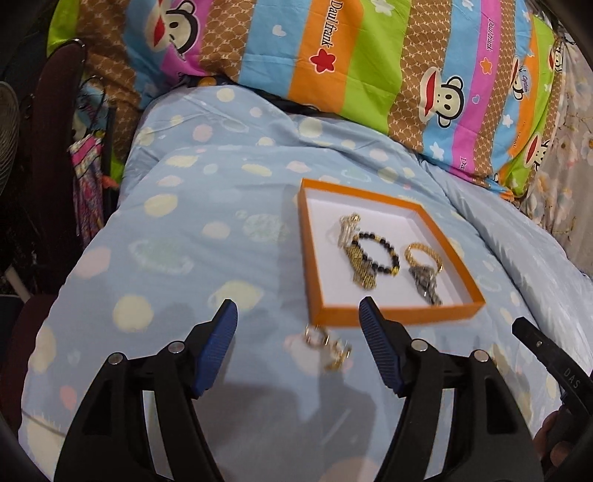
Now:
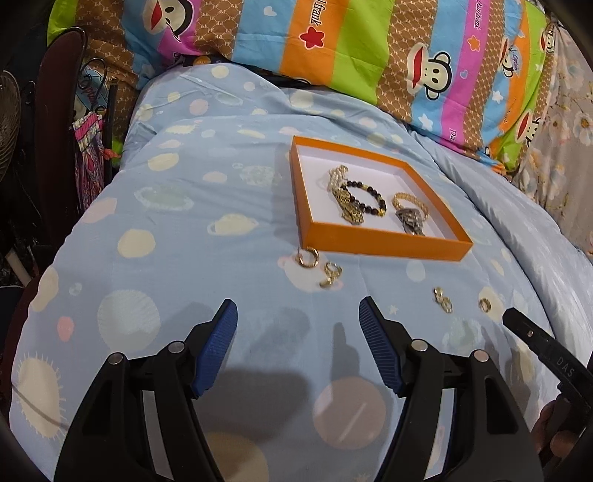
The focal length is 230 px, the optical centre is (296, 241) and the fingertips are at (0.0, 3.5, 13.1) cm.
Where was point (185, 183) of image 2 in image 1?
[184, 237]
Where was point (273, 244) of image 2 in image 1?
[280, 321]
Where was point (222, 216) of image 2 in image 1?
[224, 283]
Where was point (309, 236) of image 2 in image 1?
[319, 316]
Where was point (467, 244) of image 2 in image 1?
[481, 304]
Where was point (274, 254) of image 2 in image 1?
[280, 333]
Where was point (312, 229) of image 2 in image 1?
[323, 311]
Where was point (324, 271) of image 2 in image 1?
[333, 351]
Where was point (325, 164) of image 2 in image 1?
[335, 210]
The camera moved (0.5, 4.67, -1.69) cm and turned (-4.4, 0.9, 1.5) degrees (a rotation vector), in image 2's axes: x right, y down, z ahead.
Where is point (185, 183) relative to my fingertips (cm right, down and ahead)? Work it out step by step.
In image 1: (184, 237)
Lens distortion: too large to triangulate
Depth: about 22.9 cm
Right of the camera: about -12.3 cm
Down from the camera: about -6.4 cm
Offset = (right, down, depth) - fingertips = (-12.3, -6.4, 22.9) - (0.0, 3.5, 13.1) = (-12.3, -9.9, 9.8) cm
Between the fingers? no
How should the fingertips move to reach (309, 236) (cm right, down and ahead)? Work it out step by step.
In image 1: (319, 316)
Lens distortion: small
Corrected for the turn = (319, 316) rotated by (4.4, -0.9, -1.5) degrees = (317, 296)
Parallax in y = 296 - 236 = 60 px
Pixels from centre = 296 - 241 = 55 px
Depth = (focal length * move down - pixels from centre * move ahead) / parallax = (230 * 4.67 - 55 * (-1.69)) / 60 = (1074.1 - (-92.95)) / 60 = 1167.05 / 60 = 19.5 cm
Right of the camera = (x - centre x) * depth / focal length = (309 - 296) * 19.5 / 230 = 1.1 cm
Down from the camera = (y - centre y) * depth / focal length = (236 - 241) * 19.5 / 230 = -0.4 cm
Offset = (right, down, depth) - fingertips = (1.1, -0.4, 19.5) - (0.0, 3.5, 13.1) = (1.1, -3.9, 6.4) cm
Between the fingers? no
